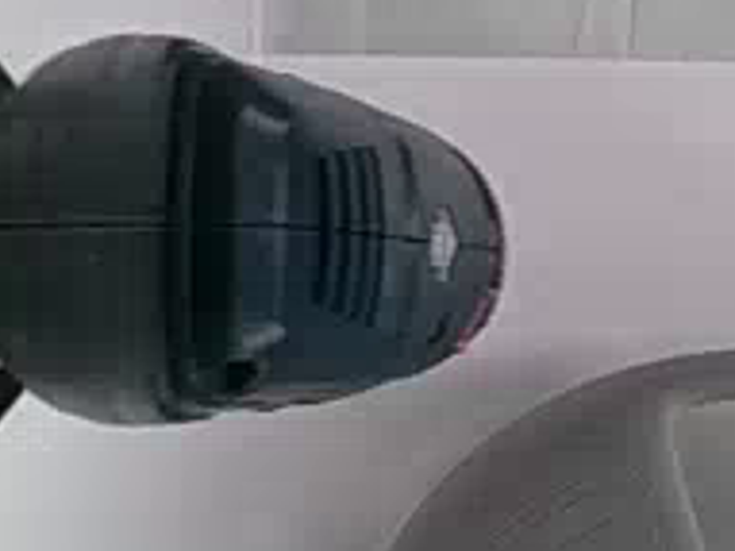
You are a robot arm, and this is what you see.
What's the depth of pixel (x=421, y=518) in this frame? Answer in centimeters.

27.2

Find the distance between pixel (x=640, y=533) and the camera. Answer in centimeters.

24.5

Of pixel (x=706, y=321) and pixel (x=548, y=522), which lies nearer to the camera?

pixel (x=548, y=522)

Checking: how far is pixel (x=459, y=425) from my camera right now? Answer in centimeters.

32.7

